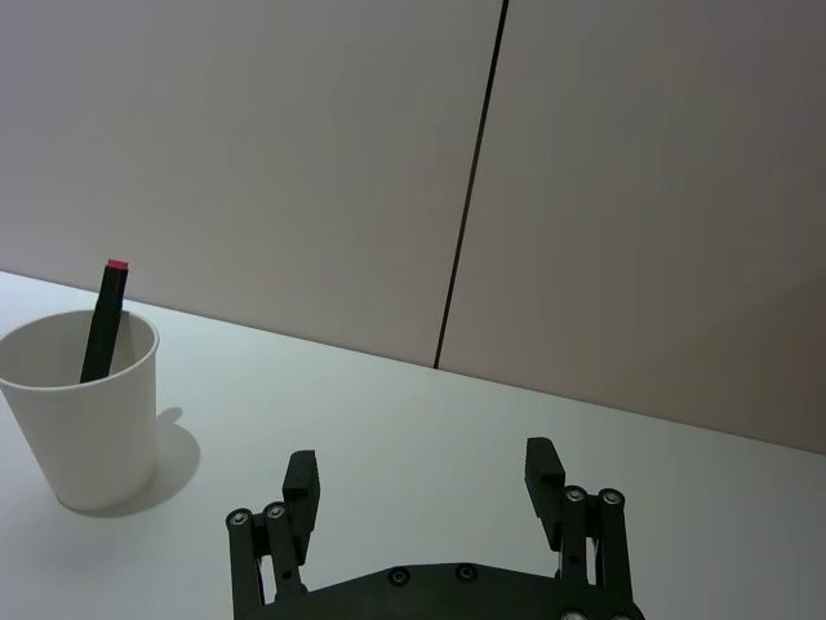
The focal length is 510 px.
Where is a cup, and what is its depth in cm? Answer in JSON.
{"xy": [84, 411], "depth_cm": 29.3}
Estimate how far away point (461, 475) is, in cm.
41.8
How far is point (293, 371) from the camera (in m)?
0.504
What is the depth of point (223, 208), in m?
0.496
